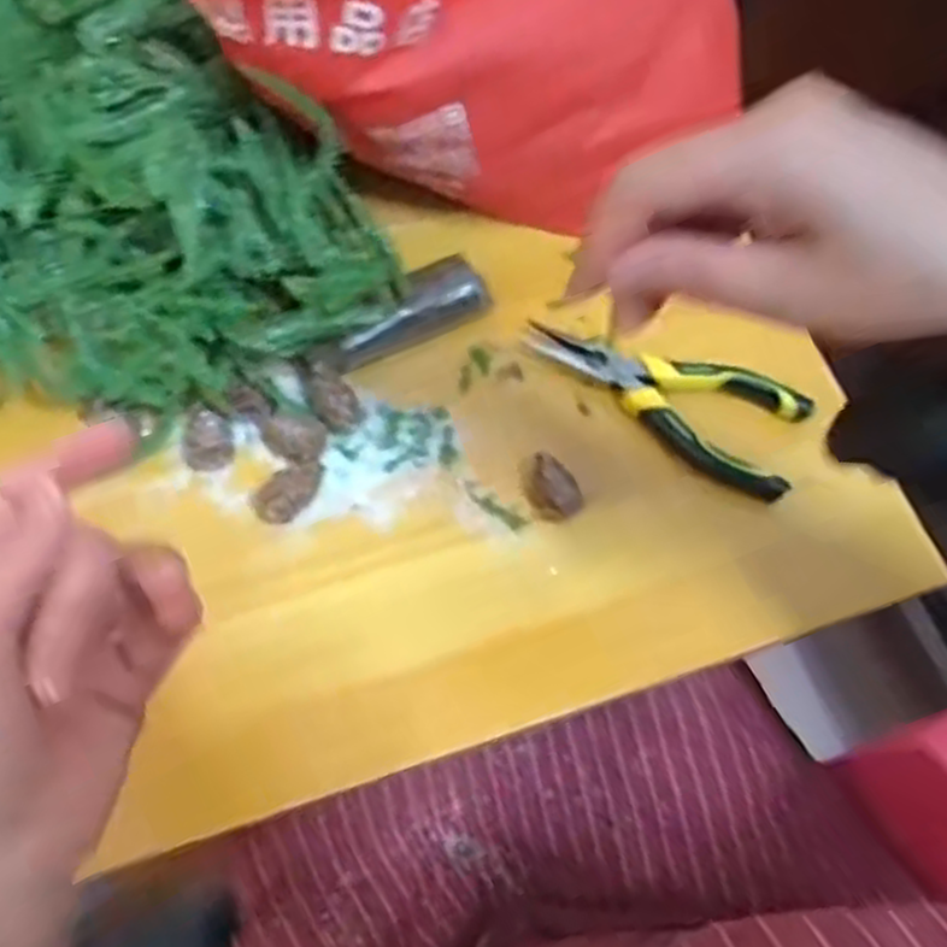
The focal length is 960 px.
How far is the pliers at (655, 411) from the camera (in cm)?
51.5
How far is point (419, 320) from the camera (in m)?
0.505
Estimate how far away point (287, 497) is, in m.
0.460
